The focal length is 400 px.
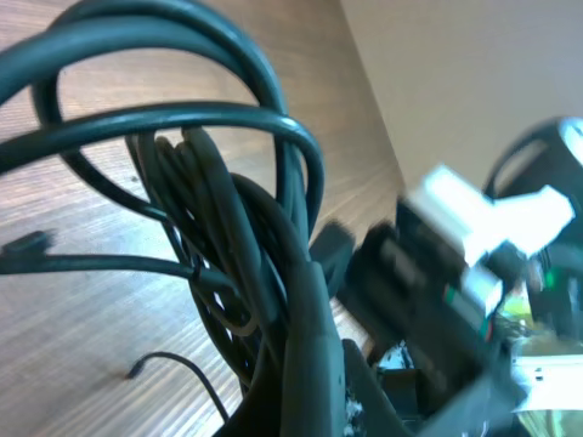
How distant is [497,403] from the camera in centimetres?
17.2

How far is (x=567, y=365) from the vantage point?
414 millimetres

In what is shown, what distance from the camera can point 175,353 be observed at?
0.331 metres

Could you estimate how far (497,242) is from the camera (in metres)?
0.157

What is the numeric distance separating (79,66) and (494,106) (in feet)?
2.623

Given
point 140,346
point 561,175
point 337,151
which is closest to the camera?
point 561,175

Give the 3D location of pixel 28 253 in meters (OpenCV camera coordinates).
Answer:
(-0.169, 0.022, 0.264)

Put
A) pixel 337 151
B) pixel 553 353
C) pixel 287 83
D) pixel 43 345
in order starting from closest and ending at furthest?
pixel 43 345 → pixel 553 353 → pixel 287 83 → pixel 337 151

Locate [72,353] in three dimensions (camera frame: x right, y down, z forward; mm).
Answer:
(-144, 89, 268)

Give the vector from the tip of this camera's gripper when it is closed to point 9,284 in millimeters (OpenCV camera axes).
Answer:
(-178, 6, 156)

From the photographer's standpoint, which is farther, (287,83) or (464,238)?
(287,83)

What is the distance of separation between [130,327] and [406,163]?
803mm

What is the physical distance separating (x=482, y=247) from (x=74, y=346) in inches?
10.27

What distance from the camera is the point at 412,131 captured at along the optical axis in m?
0.929

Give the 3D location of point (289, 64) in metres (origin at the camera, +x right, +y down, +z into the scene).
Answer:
(-0.002, -0.242, 0.622)

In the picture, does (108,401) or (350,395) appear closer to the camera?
(350,395)

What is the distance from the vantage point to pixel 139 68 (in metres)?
0.375

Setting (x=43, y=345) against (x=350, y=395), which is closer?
(x=350, y=395)

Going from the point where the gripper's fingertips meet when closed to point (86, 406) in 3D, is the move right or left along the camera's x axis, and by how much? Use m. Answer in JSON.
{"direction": "left", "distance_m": 0.141}

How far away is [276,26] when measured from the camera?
2.021 ft

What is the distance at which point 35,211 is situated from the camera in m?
0.273

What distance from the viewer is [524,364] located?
1.442ft

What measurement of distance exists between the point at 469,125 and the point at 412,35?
0.238 metres

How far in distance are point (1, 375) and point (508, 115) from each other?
91.8cm

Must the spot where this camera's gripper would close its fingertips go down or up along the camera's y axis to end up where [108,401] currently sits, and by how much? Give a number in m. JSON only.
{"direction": "down", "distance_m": 0.093}

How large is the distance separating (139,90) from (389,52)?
0.693 meters

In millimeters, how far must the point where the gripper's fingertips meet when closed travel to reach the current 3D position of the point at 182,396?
273
